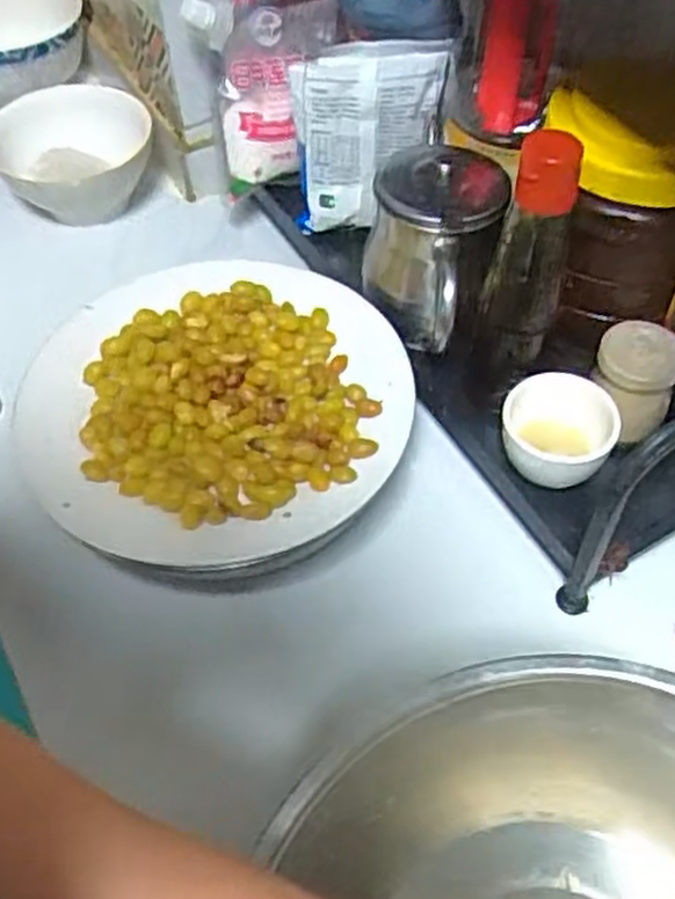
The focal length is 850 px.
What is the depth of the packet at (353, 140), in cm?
64.7
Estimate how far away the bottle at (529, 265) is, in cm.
50.9
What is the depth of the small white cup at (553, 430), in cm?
54.1
